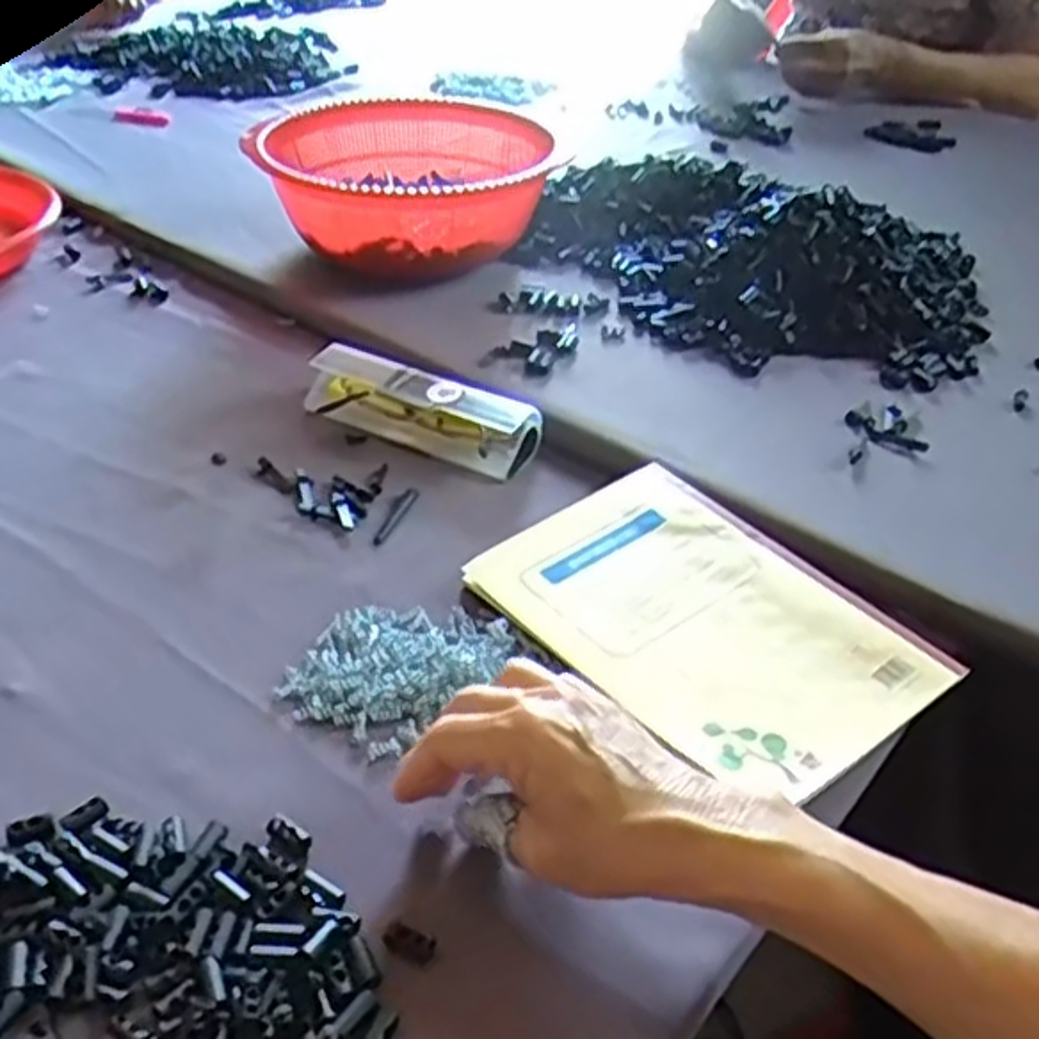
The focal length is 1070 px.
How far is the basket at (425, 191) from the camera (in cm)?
85.5
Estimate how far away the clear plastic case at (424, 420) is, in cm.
66.9
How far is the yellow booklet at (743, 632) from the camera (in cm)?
52.7
